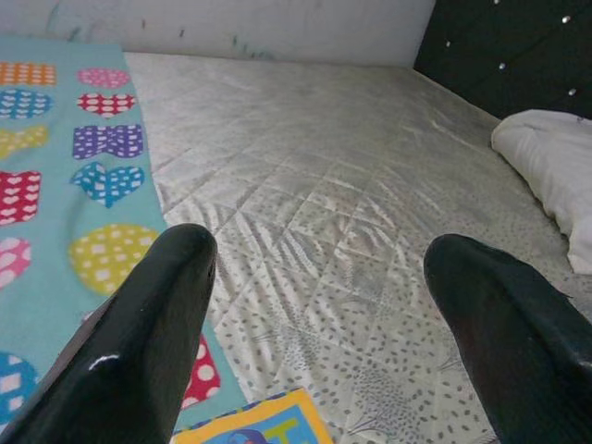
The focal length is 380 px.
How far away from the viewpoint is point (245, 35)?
134.4 cm

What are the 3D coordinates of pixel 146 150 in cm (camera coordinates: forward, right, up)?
(77.4, -31.9, 14.7)

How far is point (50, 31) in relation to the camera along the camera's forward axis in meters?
1.10

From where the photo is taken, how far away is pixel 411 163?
3.197 feet

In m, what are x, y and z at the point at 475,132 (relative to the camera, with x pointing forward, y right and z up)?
(1.273, 0.588, 0.301)

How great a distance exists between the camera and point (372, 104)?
126.3 centimetres

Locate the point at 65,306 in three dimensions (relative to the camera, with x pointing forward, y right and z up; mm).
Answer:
(462, -291, -104)

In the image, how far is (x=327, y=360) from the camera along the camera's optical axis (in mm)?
486

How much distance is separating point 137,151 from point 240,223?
28.8 centimetres

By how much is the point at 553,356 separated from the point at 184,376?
0.07 m

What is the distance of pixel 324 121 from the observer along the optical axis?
1075 millimetres

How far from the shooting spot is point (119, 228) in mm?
587

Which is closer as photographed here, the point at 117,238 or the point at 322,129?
the point at 117,238

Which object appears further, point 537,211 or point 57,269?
point 537,211

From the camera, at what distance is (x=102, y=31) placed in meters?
1.15

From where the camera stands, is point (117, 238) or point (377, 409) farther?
point (117, 238)

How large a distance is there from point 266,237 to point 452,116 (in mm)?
1018

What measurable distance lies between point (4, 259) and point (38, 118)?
16.12 inches

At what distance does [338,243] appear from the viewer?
0.67m

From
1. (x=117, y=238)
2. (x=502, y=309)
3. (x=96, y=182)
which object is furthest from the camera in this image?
(x=96, y=182)

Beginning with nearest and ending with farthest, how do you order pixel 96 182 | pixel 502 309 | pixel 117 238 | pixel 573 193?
pixel 502 309
pixel 117 238
pixel 96 182
pixel 573 193

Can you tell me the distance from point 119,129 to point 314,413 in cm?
69.7

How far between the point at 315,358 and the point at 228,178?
41.0cm
